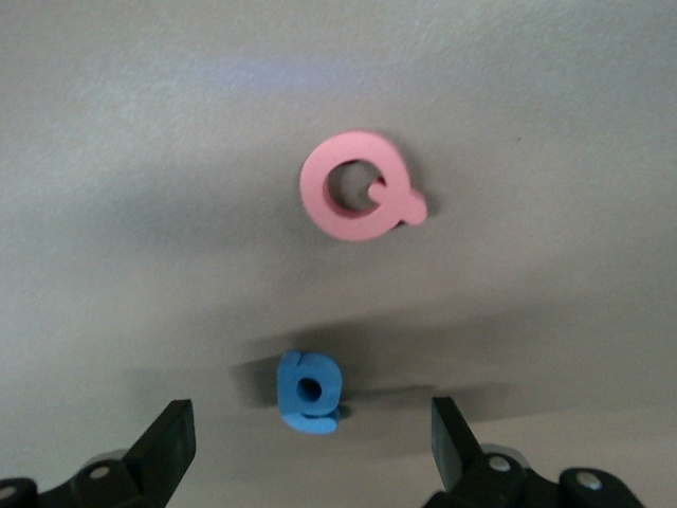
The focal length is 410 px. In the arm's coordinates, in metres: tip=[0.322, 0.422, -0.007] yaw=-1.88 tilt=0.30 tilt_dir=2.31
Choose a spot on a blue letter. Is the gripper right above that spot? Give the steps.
Blue letter: pixel (309, 394)
Going straight down, the gripper lands at: (313, 404)
Gap right in the picture ~ -0.001 m
Gap up in the picture ~ 0.010 m
Picture right, in the arm's axes = (cos(yaw), sin(yaw)) = (cos(-1.88), sin(-1.88)) = (-0.304, -0.953)
Picture up, in the arm's axes = (-sin(yaw), cos(yaw)) = (0.953, -0.304)
Move = gap right * picture right + gap up * picture up = -0.001 * (-0.304, -0.953) + 0.010 * (0.953, -0.304) = (0.010, -0.002) m
New position = tip + move = (0.322, 0.422) + (0.010, -0.002) = (0.332, 0.420) m
Distance to move = sqrt(0.010**2 + (-0.002)**2) = 0.010 m
Lined up (within 0.02 m)? 0.010 < 0.02, so yes
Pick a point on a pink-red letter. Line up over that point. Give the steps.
Pink-red letter: pixel (361, 187)
Going straight down, the gripper lands at: (313, 404)
Gap right in the picture ~ 0.018 m
Gap up in the picture ~ 0.089 m
Picture right, in the arm's axes = (cos(yaw), sin(yaw)) = (cos(-1.88), sin(-1.88)) = (-0.304, -0.953)
Picture up, in the arm's axes = (-sin(yaw), cos(yaw)) = (0.953, -0.304)
Move = gap right * picture right + gap up * picture up = 0.018 * (-0.304, -0.953) + 0.089 * (0.953, -0.304) = (0.079, -0.044) m
New position = tip + move = (0.322, 0.422) + (0.079, -0.044) = (0.401, 0.378) m
Distance to move = sqrt(0.079**2 + (-0.044)**2) = 0.090 m
Already lined up (within 0.02 m)? 0.090 >= 0.02, so no
